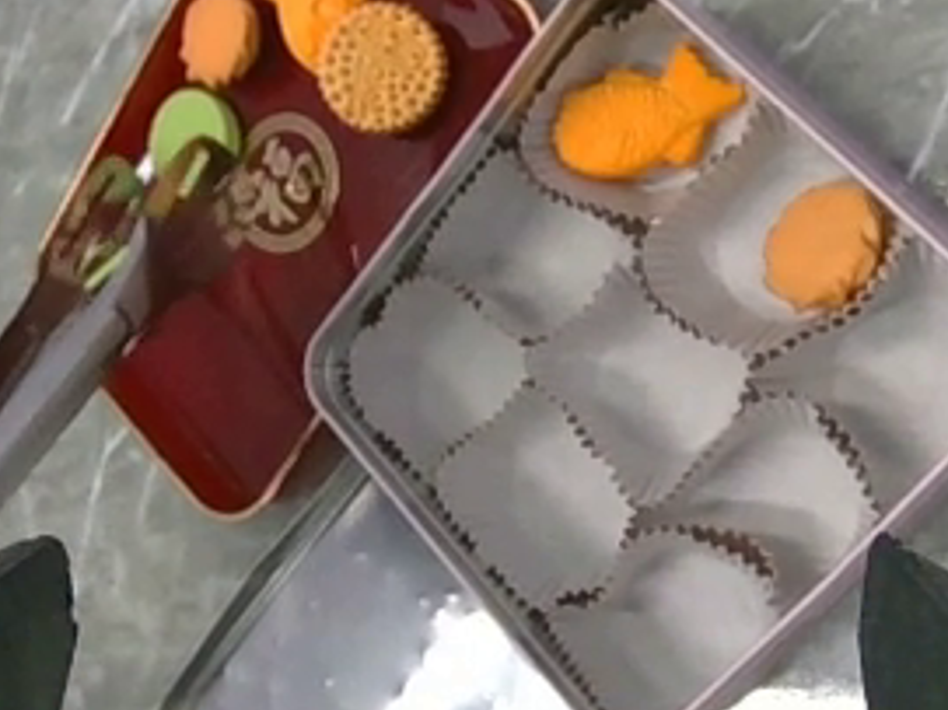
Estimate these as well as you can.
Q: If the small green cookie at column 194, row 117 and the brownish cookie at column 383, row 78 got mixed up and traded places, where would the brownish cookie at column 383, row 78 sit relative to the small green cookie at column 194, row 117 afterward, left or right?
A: left
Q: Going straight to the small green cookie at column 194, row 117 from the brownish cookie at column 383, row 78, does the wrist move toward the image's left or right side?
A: left
